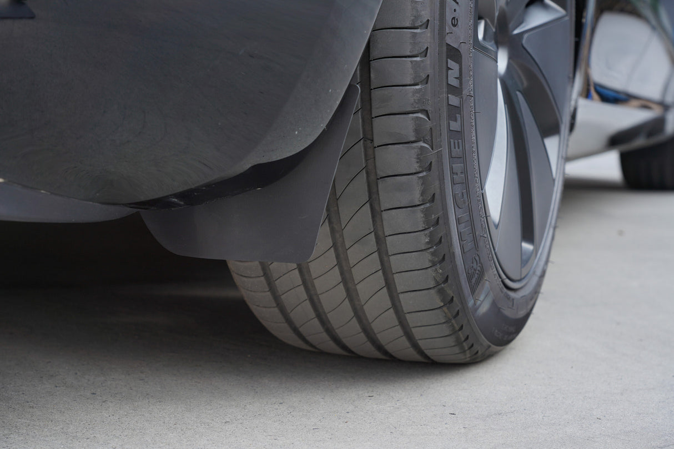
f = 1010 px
Determine the length of the tread block at pixel (403,159). Reply in plain English.
At full length, the tread block at pixel (403,159) measures close to 5.7 centimetres.
Between the wheel spoke at pixel (538,173) and the tread block at pixel (403,159), how far is it? Reply in plain English.
The direct distance between the tread block at pixel (403,159) and the wheel spoke at pixel (538,173) works out to 35.5 centimetres.
Which is farther away in this picture, the black mud flap or the wheel spoke at pixel (538,173)? Reply in plain English.
Given the black mud flap and the wheel spoke at pixel (538,173), the farther one from the lens is the wheel spoke.
